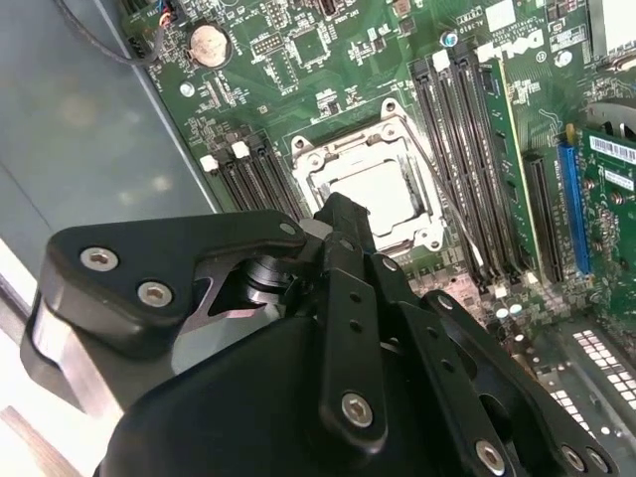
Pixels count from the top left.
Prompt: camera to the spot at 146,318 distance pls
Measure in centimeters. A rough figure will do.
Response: about 7 centimeters

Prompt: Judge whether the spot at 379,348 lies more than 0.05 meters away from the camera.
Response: yes

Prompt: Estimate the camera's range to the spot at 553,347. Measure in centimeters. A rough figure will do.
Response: about 28 centimeters

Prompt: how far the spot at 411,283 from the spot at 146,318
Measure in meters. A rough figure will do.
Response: about 0.22 meters

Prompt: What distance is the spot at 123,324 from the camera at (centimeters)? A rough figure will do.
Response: about 7 centimeters

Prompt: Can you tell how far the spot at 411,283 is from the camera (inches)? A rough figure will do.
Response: about 11 inches

